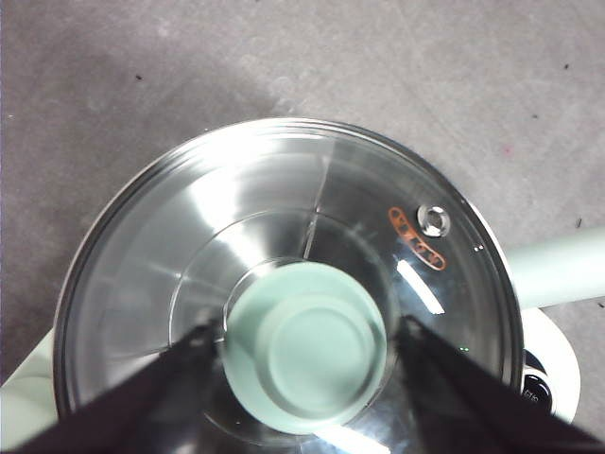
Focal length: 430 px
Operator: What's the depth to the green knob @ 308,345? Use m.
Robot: ~0.105 m.
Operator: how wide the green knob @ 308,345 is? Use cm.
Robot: ~4.7 cm.
